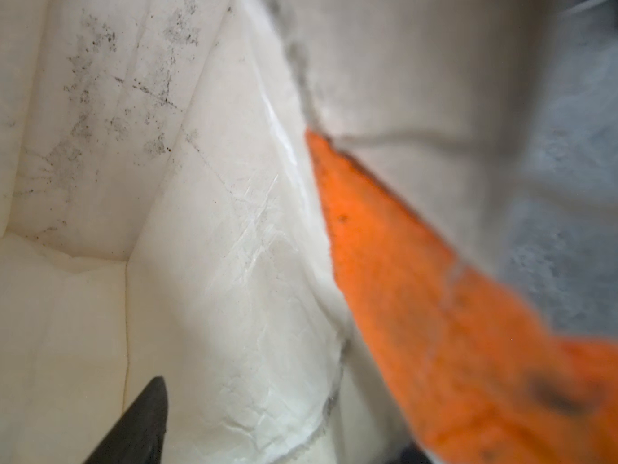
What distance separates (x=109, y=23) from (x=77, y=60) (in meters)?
0.04

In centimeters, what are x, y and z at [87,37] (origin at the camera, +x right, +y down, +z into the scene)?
(-17.2, -14.1, 20.8)

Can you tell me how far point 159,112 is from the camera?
25.9 cm

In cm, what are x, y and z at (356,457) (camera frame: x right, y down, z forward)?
(1.2, 5.8, 8.9)

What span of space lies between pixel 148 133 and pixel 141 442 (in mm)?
263

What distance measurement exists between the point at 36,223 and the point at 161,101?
0.16 meters

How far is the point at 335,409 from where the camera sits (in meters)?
0.14

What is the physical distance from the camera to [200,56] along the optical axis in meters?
0.25

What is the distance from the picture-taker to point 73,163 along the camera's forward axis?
0.25m

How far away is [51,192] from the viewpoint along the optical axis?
0.823 feet

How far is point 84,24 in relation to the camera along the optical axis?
0.20 m

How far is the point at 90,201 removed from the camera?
27.1cm

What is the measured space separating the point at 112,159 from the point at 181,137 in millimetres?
69

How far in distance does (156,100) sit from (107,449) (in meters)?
0.26

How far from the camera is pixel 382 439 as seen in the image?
0.244ft

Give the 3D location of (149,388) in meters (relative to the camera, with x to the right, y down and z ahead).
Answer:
(-0.052, 0.047, 0.093)

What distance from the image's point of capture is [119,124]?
25.1 cm
